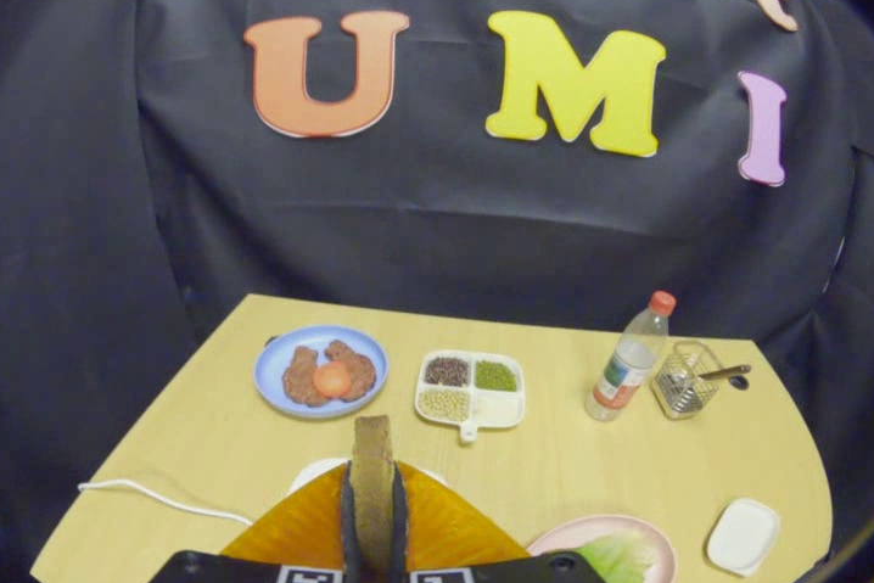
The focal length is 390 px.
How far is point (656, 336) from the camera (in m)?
0.41
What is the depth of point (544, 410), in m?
0.54
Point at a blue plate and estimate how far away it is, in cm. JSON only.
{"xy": [317, 335], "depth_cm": 65.9}
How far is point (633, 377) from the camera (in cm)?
44.5
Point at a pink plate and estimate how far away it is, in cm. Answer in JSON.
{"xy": [577, 532], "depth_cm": 32.0}
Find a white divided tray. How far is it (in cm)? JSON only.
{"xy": [496, 408], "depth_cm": 52.6}
